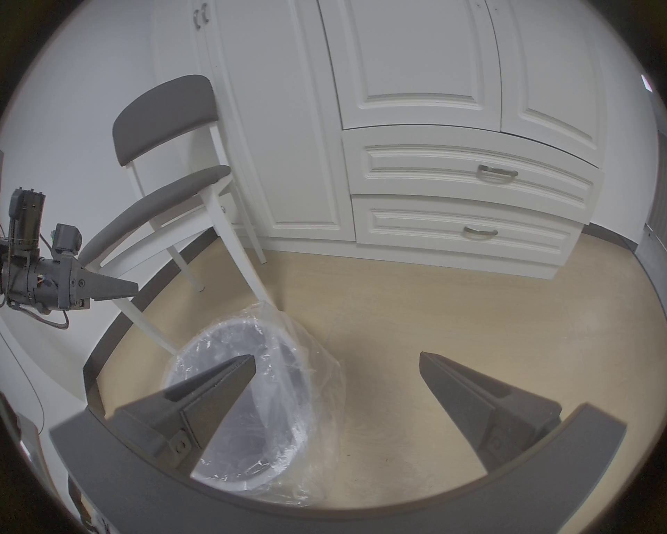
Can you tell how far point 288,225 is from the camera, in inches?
27.4 inches
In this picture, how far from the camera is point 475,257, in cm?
50.9 centimeters
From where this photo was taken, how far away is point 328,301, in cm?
56.6 centimeters
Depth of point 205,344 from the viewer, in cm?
23.2 centimeters
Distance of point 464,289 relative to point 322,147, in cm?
60.8 centimeters
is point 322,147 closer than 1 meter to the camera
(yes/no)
yes
